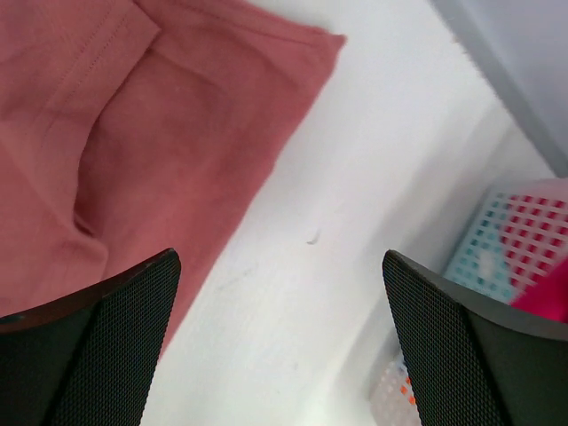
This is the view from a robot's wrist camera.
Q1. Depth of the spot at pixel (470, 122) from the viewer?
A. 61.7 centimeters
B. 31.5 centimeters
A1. B

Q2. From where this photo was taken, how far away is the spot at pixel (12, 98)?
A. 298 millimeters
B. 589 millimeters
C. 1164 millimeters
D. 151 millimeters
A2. D

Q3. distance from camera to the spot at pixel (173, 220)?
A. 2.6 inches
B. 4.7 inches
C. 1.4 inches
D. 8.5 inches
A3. D

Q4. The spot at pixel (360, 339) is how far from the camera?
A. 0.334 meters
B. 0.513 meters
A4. A

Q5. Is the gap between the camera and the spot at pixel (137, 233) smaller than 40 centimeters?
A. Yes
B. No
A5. A

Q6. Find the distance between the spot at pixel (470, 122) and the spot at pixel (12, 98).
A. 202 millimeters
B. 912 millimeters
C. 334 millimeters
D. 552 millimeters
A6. C

